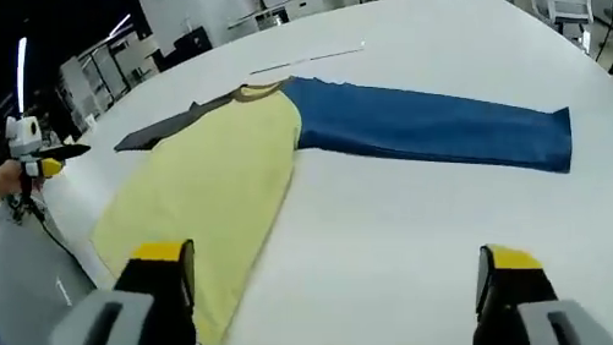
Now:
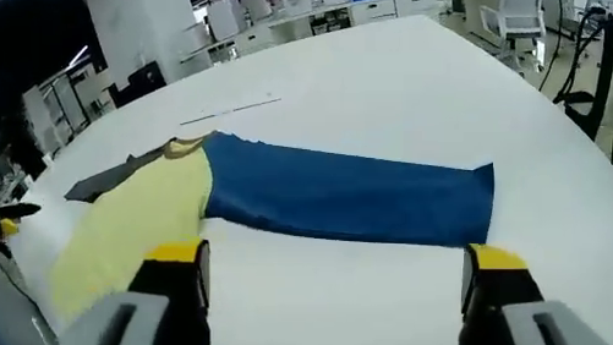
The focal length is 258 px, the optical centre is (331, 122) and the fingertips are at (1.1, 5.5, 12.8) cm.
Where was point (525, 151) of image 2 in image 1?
[590, 106]
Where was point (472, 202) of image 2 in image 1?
[555, 138]
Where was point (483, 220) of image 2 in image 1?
[567, 152]
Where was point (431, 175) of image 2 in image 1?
[516, 114]
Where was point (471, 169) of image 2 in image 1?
[550, 112]
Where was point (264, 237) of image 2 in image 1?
[364, 163]
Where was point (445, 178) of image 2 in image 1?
[529, 117]
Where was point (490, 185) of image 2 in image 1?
[567, 127]
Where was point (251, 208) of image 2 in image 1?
[350, 137]
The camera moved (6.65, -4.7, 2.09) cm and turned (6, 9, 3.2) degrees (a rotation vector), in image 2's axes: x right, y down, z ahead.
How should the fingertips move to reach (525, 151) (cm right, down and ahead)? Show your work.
Match in image 1: (590, 106)
Lens distortion: too large to triangulate
Estimated depth ~ 22.3 cm
Right of the camera ~ 21.2 cm
Down from the camera ~ 3.1 cm
From the fingertips = (right, down, depth) - fingertips = (21.2, 3.1, 22.3) - (1.1, 5.5, 12.8) = (20.1, -2.4, 9.5) cm
If I closed now, would that point be between the fingertips? no
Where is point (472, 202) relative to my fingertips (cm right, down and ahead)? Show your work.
Match in image 1: (555, 138)
Lens distortion: too large to triangulate
Estimated depth ~ 19.5 cm
Right of the camera ~ 12.4 cm
Down from the camera ~ 7.0 cm
From the fingertips = (right, down, depth) - fingertips = (12.4, 7.0, 19.5) - (1.1, 5.5, 12.8) = (11.3, 1.5, 6.7) cm
If I closed now, would that point be between the fingertips? no
